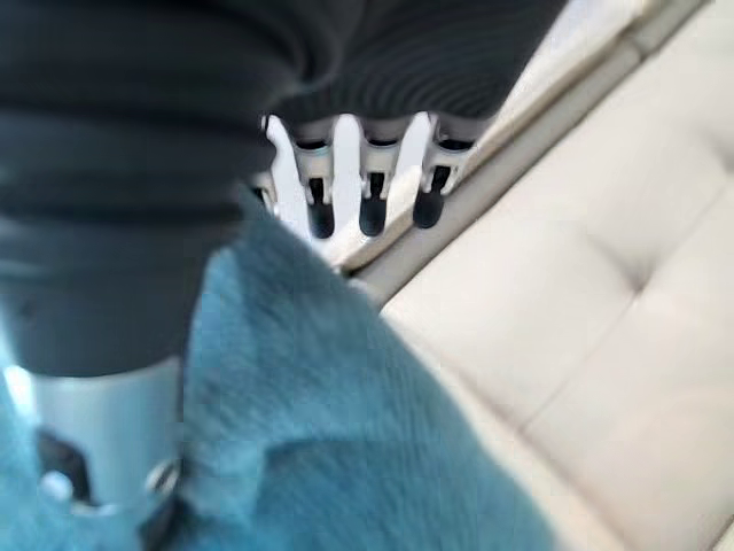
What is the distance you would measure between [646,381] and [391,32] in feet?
1.460

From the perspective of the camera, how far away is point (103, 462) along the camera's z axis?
6.1cm

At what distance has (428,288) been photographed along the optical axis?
435 mm

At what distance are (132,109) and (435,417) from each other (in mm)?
84

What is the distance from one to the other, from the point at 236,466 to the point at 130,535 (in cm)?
2.1

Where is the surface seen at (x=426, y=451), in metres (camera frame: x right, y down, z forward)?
(0.018, 0.037, 0.085)

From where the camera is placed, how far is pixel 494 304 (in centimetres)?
41.4

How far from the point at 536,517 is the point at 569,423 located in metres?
0.326

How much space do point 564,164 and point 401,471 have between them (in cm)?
54.5

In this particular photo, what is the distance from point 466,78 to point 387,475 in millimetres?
86

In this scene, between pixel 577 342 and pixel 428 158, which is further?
pixel 577 342

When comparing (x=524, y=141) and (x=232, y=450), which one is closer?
(x=232, y=450)

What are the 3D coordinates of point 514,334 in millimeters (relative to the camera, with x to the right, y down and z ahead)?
(180, 45, 397)

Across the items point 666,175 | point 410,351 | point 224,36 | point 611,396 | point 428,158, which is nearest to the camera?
point 224,36

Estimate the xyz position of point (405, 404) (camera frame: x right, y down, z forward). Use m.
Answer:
(0.013, 0.027, 0.086)

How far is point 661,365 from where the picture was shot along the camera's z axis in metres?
0.372

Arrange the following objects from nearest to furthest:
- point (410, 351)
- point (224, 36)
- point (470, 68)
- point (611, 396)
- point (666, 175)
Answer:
point (224, 36) < point (470, 68) < point (410, 351) < point (611, 396) < point (666, 175)

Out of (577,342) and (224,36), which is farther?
(577,342)

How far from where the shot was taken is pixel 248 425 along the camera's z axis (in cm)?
7.9

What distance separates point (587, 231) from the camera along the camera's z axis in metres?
0.444

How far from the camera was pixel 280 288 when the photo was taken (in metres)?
0.086

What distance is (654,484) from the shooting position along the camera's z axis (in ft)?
1.102

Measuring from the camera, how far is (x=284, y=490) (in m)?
0.079
